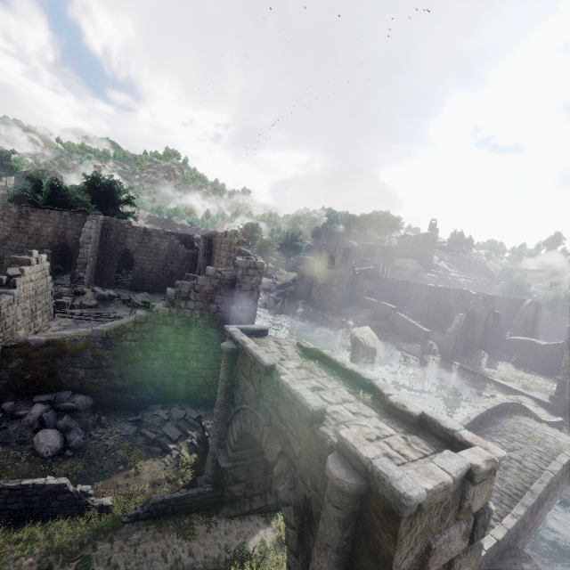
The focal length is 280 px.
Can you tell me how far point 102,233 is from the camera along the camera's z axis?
91.4 feet

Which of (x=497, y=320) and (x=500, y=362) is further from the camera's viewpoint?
(x=497, y=320)

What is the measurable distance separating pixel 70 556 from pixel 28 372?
7311 millimetres

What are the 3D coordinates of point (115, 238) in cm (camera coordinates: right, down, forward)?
(-1699, -468, 2855)

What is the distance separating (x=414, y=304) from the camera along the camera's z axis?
50875 mm

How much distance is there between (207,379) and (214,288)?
4617 mm

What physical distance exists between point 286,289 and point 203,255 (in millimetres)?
36620

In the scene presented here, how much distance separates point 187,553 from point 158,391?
6987 millimetres

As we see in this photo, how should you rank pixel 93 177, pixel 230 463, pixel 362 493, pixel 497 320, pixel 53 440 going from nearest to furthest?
1. pixel 362 493
2. pixel 230 463
3. pixel 53 440
4. pixel 497 320
5. pixel 93 177

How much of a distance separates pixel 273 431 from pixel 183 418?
764 cm

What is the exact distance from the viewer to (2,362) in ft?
35.4

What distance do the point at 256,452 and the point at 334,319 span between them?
3913 cm

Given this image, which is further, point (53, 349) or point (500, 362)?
point (500, 362)

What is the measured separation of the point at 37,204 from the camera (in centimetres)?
2606

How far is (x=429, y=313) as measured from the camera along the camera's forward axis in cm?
4797

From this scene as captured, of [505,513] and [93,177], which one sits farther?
[93,177]

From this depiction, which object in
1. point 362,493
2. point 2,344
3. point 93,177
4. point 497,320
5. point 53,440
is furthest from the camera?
point 93,177

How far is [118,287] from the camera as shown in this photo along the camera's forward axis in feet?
96.2

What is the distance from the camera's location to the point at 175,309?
513 inches

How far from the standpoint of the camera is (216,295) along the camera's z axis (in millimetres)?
13609

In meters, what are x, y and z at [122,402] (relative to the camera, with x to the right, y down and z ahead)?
(-7.19, 5.18, 12.60)

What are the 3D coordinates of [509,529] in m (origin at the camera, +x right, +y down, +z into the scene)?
(8.64, 9.39, 10.95)

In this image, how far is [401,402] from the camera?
6.10 metres
